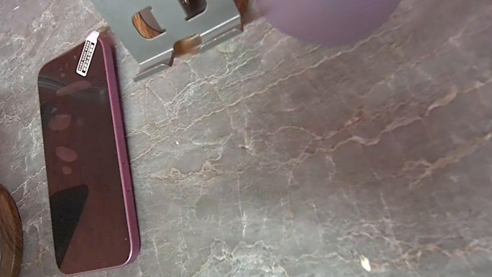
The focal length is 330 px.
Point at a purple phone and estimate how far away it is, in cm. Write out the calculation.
Pixel: (89, 160)
Opposite edges: (72, 48), (100, 269)
Apparent size = √((100 - 72)² + (269 - 48)²) = 223 px
True size ≈ 14.5 cm
Distance = focal length · true size / apparent size = 330 · 14.5 / 223 = 21.5 cm
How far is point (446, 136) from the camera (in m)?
0.14
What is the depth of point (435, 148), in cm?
14.5
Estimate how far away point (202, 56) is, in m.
0.20
